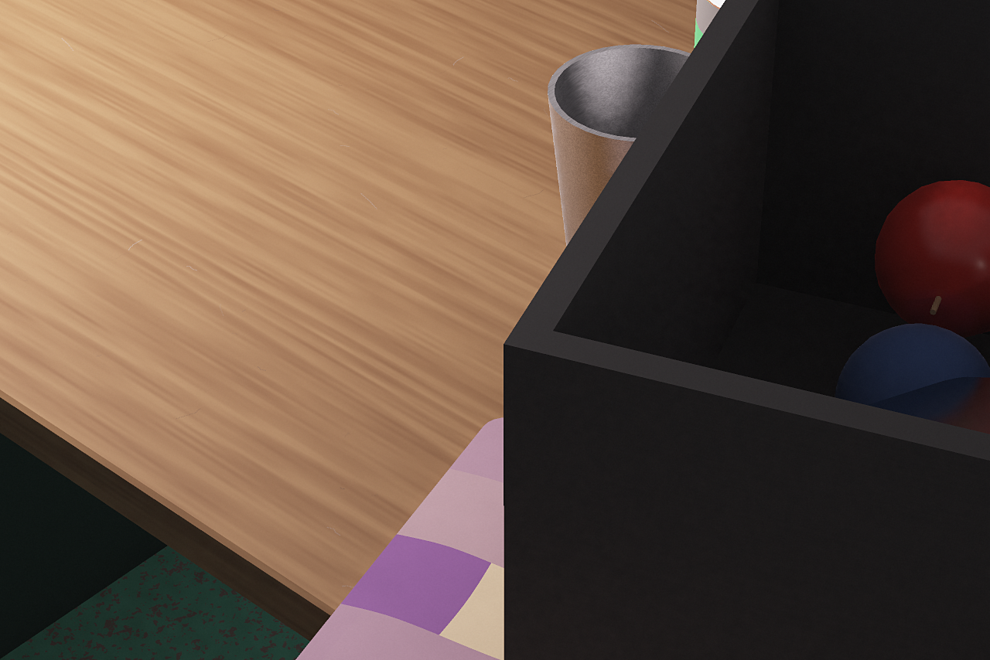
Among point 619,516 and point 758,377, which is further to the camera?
point 758,377

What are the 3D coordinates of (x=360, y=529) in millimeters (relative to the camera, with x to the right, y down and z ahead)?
(-55, 82, 953)

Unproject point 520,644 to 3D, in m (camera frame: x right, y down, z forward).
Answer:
(0.009, 0.115, 0.850)

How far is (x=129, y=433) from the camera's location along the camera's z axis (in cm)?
100.2

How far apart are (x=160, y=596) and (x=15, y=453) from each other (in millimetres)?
196

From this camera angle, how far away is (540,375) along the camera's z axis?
77.1cm

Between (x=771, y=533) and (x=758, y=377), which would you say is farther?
(x=758, y=377)

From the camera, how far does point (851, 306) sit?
1064 mm

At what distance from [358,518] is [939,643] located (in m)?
0.277

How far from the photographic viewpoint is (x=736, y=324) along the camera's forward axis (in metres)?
1.053

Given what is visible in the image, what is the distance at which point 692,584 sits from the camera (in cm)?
79.9

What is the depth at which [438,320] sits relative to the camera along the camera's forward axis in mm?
1066

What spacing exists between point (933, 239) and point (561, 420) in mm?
236

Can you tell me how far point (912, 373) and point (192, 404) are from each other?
1.027 ft

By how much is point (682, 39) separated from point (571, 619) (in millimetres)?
513

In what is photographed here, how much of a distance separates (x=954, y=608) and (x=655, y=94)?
1.215ft

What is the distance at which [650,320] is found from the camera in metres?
0.900

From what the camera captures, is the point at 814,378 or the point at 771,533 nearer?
the point at 771,533

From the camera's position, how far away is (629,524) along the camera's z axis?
0.794 meters

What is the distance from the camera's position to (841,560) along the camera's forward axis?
76.7 centimetres

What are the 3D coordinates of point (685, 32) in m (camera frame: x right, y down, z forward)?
(0.104, -0.163, 1.274)
